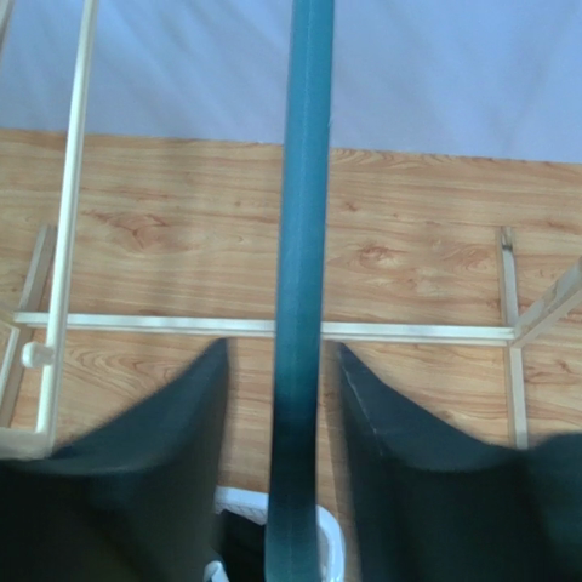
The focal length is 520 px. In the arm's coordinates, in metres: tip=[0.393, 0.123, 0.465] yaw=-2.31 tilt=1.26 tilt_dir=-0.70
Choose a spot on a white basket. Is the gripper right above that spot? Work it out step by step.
White basket: pixel (243, 502)
Going straight down, the gripper lands at: (339, 456)
Offset right in the picture ~ -0.088 m
Offset up in the picture ~ -0.046 m
Picture right, in the arm's axes = (cos(yaw), sin(yaw)) = (cos(-2.31), sin(-2.31)) = (-0.674, -0.739)
Picture up, in the arm's axes = (-sin(yaw), cos(yaw)) = (0.739, -0.674)
Move = offset right * picture right + offset up * picture up = -0.088 * (-0.674, -0.739) + (-0.046) * (0.739, -0.674) = (0.025, 0.096) m
Target = tip + move = (0.393, 0.123) + (0.025, 0.096) = (0.418, 0.219) m
Length of the move = sqrt(0.025**2 + 0.096**2) = 0.099 m
Lined up (within 0.02 m)? 0.099 >= 0.02, so no
